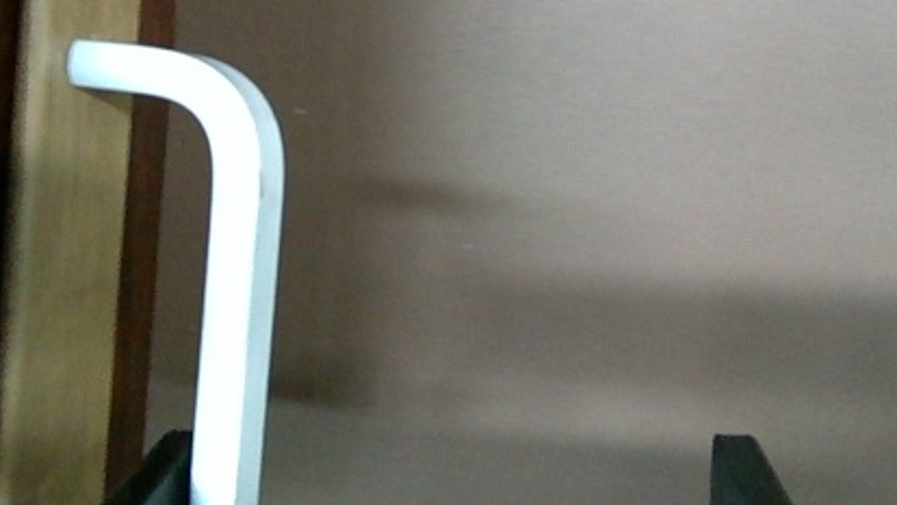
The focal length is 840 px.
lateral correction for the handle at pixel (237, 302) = 3.3 cm to the left
